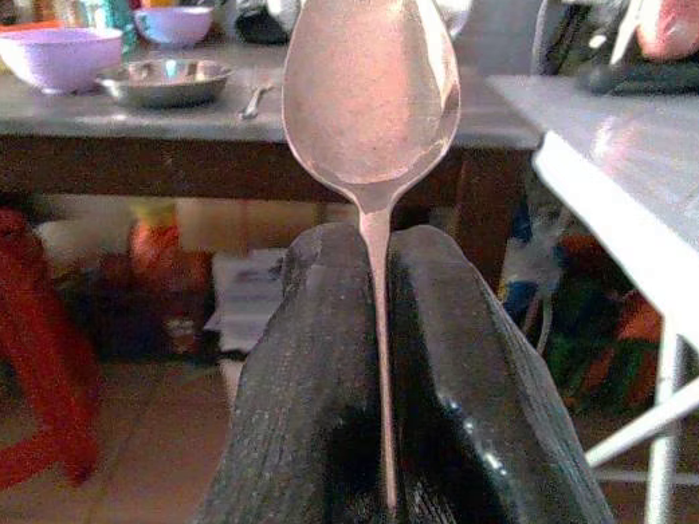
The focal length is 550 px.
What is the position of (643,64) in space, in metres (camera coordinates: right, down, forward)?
(0.379, -0.255, 0.701)

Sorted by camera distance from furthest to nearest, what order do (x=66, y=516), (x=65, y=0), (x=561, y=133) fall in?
(x=66, y=516) > (x=65, y=0) > (x=561, y=133)

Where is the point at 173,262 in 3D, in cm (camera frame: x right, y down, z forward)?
(-39.2, -0.1, 119.9)

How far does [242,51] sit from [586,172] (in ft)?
2.315

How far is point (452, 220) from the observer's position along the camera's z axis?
0.614 meters

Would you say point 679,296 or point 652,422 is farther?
point 652,422

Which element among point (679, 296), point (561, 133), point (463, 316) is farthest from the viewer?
point (561, 133)

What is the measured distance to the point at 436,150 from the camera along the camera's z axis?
0.113m

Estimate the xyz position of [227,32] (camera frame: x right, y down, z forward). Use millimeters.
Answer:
(-257, -482, 1113)

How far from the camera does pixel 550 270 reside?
3.018ft

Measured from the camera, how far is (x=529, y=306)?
0.939 meters

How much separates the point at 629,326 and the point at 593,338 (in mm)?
66

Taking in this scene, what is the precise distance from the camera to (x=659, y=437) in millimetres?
700

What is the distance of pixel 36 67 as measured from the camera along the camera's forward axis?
1.970 feet

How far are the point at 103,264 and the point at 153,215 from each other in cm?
17.2

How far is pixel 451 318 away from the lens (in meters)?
0.067

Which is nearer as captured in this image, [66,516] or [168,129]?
[168,129]

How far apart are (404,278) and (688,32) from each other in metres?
0.858

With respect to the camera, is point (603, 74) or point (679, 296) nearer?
point (679, 296)

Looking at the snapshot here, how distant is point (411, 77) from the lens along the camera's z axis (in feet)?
0.381

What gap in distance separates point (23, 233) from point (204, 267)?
0.397 metres

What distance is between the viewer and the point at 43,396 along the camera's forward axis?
3.005ft

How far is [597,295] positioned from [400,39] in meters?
0.989
